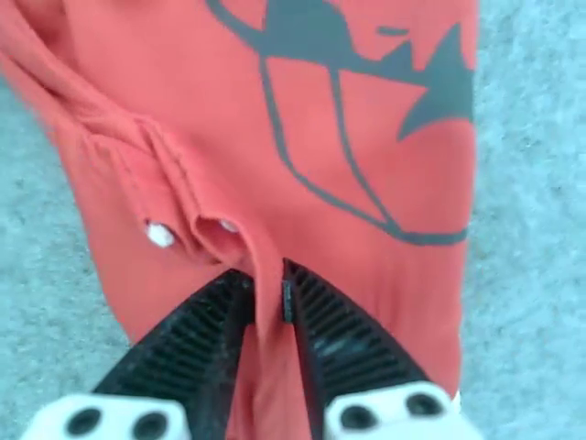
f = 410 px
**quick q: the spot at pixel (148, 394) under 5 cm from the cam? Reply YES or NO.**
NO

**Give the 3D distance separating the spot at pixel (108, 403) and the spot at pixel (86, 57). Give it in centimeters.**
9.1 cm

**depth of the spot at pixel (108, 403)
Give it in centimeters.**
7.4 cm

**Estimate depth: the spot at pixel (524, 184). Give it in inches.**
6.0 in

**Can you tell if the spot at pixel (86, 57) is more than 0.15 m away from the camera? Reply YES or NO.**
NO

